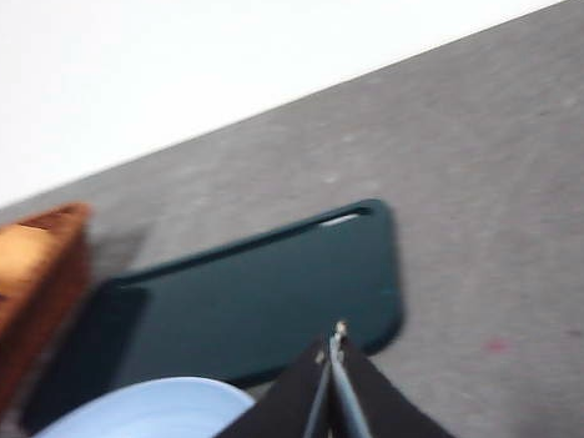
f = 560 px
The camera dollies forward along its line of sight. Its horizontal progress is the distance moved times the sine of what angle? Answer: 63 deg.
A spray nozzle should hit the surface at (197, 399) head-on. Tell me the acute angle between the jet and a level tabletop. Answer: 28 deg.
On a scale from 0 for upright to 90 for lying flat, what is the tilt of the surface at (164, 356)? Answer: 88 deg.
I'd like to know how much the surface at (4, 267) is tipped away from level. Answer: 55 deg.
